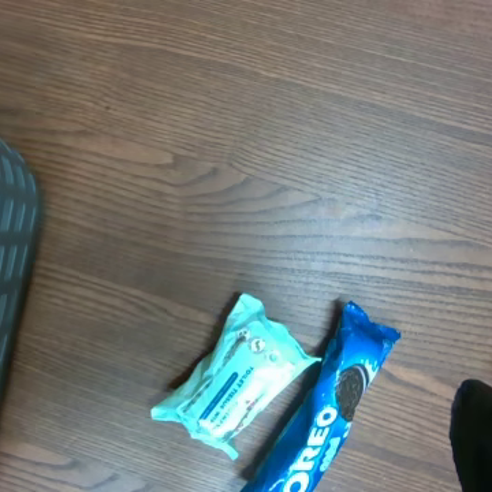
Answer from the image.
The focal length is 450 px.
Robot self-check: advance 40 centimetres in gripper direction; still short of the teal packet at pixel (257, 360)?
No.
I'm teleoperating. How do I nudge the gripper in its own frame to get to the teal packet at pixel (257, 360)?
3.6 centimetres right; 16.6 centimetres down; 21.0 centimetres forward.
